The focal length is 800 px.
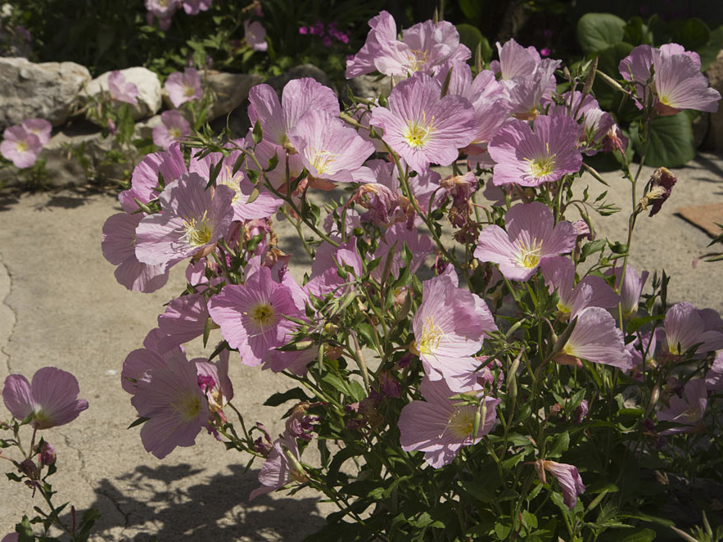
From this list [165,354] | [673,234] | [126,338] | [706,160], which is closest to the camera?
[165,354]

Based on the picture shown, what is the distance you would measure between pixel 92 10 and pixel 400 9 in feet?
6.55

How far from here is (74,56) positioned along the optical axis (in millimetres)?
4899

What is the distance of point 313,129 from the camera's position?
120 centimetres

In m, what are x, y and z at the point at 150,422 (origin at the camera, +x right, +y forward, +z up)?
(-0.36, 1.35, -0.26)

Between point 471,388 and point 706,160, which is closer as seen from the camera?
point 471,388

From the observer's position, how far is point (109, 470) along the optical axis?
7.47 feet

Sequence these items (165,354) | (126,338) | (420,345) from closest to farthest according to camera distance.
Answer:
(420,345)
(165,354)
(126,338)

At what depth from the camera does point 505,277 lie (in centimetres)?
128

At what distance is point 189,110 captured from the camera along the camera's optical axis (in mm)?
4496

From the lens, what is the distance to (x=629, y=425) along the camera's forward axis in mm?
1423

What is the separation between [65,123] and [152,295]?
1775 mm

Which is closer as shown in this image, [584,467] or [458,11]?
[584,467]

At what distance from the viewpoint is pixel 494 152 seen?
1281 mm

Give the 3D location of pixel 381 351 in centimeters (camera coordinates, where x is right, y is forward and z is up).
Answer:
(3, 123, -12)

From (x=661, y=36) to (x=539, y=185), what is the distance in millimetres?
4229

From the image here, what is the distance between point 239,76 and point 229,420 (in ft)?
8.87

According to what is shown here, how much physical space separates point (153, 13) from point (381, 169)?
382 centimetres

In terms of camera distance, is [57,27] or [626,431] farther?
[57,27]

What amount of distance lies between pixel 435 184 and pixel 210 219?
0.48 m

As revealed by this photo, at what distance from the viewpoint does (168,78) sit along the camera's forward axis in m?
4.46

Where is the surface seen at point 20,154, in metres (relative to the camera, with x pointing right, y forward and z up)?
(-1.80, 4.21, 0.62)

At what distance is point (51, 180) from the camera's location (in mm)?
4372
